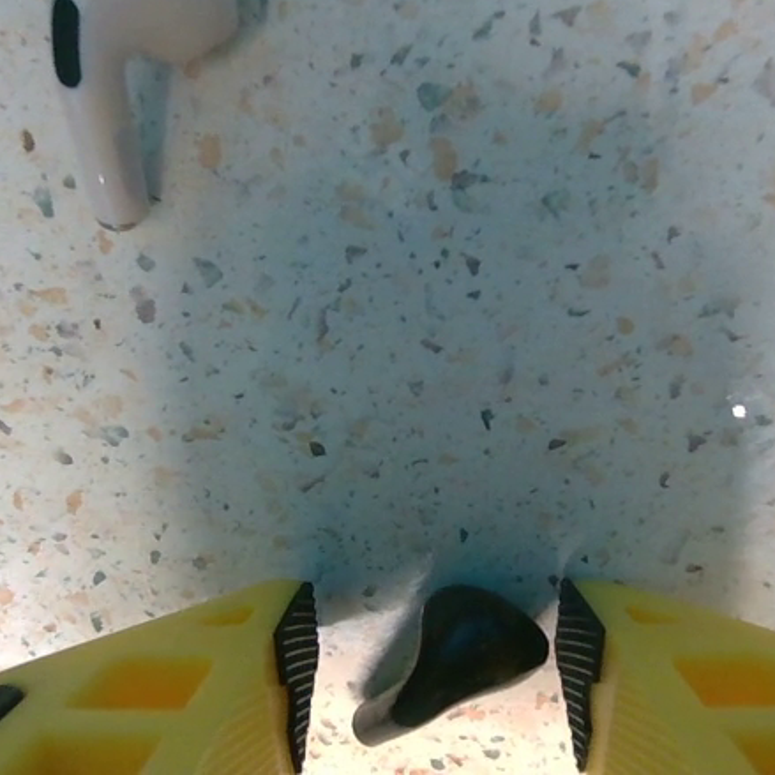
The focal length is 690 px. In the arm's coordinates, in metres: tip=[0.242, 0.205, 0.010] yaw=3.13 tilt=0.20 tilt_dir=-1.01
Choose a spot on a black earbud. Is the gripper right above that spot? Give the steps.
Black earbud: pixel (463, 648)
Going straight down, the gripper lands at: (436, 615)
Offset right in the picture ≈ 0.004 m
Offset up in the picture ≈ 0.001 m
Picture right, in the arm's axes = (cos(yaw), sin(yaw)) = (cos(3.13), sin(3.13)) = (-1.000, 0.012)
Picture up, in the arm's axes = (-sin(yaw), cos(yaw)) = (-0.012, -1.000)
Move = offset right × picture right + offset up × picture up = 0.004 × (-1.000, 0.012) + 0.001 × (-0.012, -1.000) = (-0.004, -0.001) m
New position = tip + move = (0.242, 0.205) + (-0.004, -0.001) = (0.238, 0.204) m
Length of the move = √((-0.004)² + (-0.001)²) = 0.004 m
Lined up (within 0.02 m)? 0.004 < 0.02, so yes
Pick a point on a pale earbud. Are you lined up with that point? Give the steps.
Pale earbud: pixel (124, 36)
Going straight down, the gripper lands at: (436, 615)
Offset right in the picture ≈ -0.028 m
Offset up in the picture ≈ 0.071 m
Picture right, in the arm's axes = (cos(yaw), sin(yaw)) = (cos(3.13), sin(3.13)) = (-1.000, 0.012)
Picture up, in the arm's axes = (-sin(yaw), cos(yaw)) = (-0.012, -1.000)
Move = offset right × picture right + offset up × picture up = -0.028 × (-1.000, 0.012) + 0.071 × (-0.012, -1.000) = (0.027, -0.071) m
New position = tip + move = (0.242, 0.205) + (0.027, -0.071) = (0.269, 0.134) m
Length of the move = √(0.027² + (-0.071)²) = 0.076 m
Lined up (within 0.02 m)? 0.076 ≥ 0.02, so no
